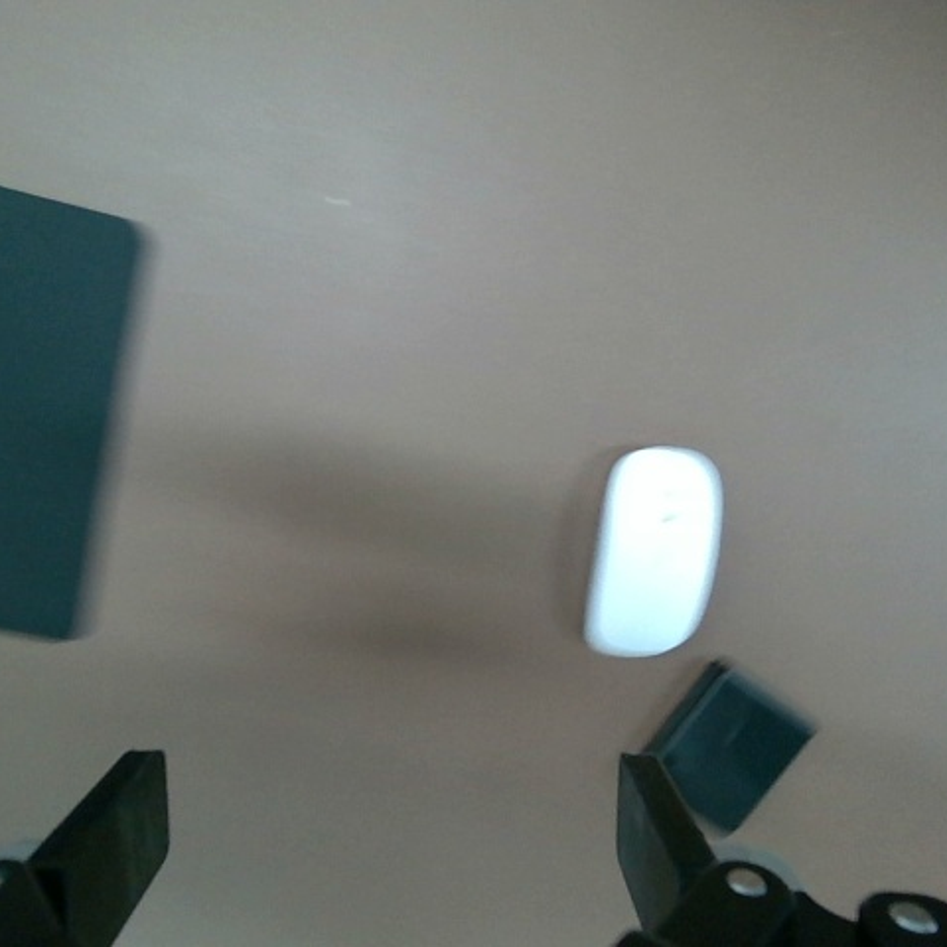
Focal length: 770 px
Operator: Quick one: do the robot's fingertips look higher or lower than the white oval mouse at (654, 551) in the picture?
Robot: Lower.
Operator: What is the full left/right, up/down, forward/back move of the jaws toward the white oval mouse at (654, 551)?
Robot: 12.1 cm to the right, 0.5 cm up, 23.7 cm forward.
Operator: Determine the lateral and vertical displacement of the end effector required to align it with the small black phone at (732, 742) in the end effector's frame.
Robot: 17.9 cm to the right, 11.3 cm down.
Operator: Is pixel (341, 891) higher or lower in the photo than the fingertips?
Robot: Lower.
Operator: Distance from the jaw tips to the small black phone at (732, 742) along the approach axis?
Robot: Approximately 26.9 cm.
